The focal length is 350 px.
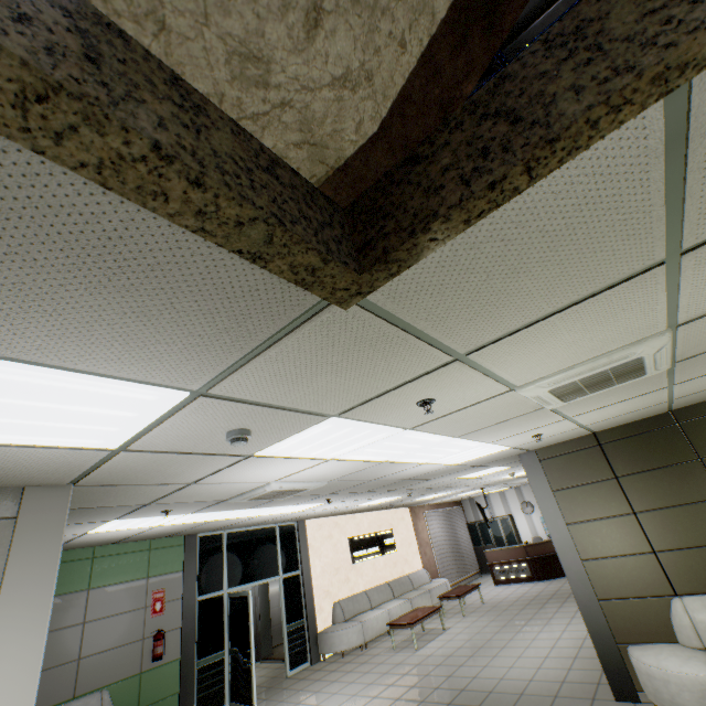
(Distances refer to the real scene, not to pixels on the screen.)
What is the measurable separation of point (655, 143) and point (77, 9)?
1.37 metres

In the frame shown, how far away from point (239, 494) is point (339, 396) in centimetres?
321

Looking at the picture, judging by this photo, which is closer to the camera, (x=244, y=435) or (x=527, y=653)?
(x=244, y=435)

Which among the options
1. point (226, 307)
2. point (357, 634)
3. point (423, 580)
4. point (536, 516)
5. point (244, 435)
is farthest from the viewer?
point (536, 516)

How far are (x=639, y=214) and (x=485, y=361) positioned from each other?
1070 millimetres

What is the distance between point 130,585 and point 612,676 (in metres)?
8.09

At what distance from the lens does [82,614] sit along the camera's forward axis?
20.2ft

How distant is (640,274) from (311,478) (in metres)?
3.99

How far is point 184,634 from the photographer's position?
23.3 ft

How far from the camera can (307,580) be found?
9648 millimetres

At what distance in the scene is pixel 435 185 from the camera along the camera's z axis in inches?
38.6

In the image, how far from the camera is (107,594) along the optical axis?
6.53 m

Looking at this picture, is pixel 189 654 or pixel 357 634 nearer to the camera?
pixel 189 654

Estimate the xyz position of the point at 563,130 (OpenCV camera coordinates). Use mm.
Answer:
(465, -492, 781)

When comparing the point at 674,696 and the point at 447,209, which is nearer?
the point at 447,209

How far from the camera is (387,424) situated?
2947 mm

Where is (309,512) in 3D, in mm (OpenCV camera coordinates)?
(-1068, 3905, 8648)

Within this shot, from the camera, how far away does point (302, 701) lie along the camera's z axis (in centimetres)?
677

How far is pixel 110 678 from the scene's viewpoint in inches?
240

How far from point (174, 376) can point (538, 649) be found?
29.3 ft

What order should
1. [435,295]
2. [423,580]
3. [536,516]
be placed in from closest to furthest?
[435,295] < [423,580] < [536,516]

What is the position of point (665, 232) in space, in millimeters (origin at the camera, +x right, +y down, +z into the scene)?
(1192, -460, 1346)

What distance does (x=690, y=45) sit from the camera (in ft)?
2.21
